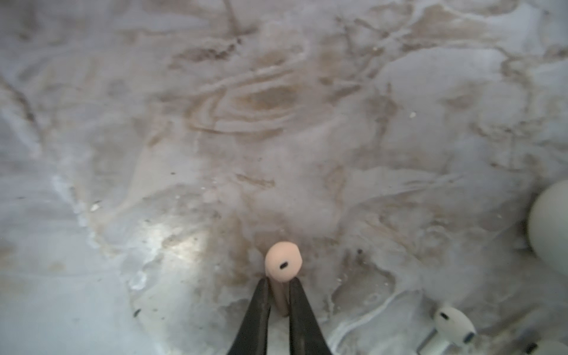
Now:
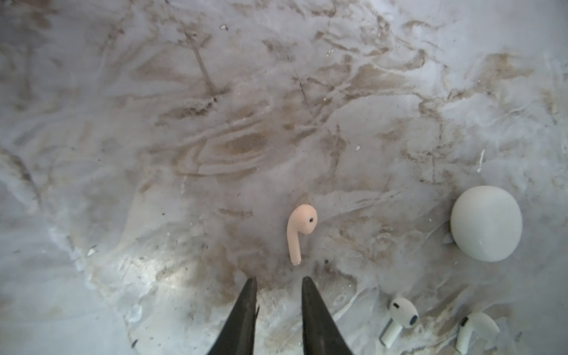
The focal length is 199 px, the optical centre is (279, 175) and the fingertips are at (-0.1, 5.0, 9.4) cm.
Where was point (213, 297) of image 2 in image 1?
[224, 275]
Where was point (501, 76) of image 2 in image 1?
out of view
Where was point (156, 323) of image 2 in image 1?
[160, 295]
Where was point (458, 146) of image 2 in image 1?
[551, 124]
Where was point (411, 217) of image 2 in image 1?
[474, 210]
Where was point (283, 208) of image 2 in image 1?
[312, 181]
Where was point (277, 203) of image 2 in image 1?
[304, 175]
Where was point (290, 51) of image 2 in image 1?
out of view
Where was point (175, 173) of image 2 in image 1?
[189, 127]
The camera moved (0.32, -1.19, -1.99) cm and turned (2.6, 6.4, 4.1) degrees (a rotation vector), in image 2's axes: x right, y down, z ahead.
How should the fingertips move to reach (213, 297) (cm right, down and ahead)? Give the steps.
Same point in image 1: (224, 275)
Lens distortion: small
Without the rotation = (224, 275) rotated by (-2.6, -6.4, -4.1) degrees = (206, 295)
Parallax in x = 206 - 213 = -7 px, too small to triangulate
Depth: about 10.9 cm
Right of the camera: about -3.6 cm
Down from the camera: about 6.3 cm
Offset = (right, down, depth) - fingertips = (-3.6, 6.3, 10.9) - (-0.1, 5.0, 9.4) = (-3.5, 1.3, 1.5) cm
Is that point where the fingertips would close? maybe
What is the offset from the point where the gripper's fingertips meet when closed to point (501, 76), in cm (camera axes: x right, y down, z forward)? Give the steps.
Same point in image 1: out of view, so can't triangulate
Depth: about 16.1 cm
Right of the camera: about 18.0 cm
Down from the camera: about -7.5 cm
Offset = (right, down, depth) - fingertips = (18.0, -7.5, 16.1) - (-0.1, 5.0, 9.4) = (18.1, -12.5, 6.7) cm
Is that point where the fingertips would close? no
